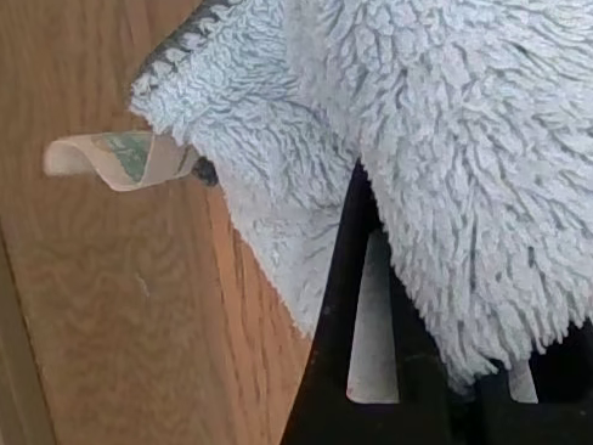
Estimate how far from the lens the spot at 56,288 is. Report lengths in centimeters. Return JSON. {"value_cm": 54.6}
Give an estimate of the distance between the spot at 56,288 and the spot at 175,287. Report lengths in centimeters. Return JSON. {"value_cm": 7.9}
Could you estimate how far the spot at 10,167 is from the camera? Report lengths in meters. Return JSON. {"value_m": 0.509}
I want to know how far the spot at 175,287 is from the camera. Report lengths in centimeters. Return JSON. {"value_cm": 53.9}
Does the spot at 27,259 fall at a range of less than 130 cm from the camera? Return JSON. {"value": true}
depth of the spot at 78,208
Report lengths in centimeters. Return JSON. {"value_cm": 51.9}
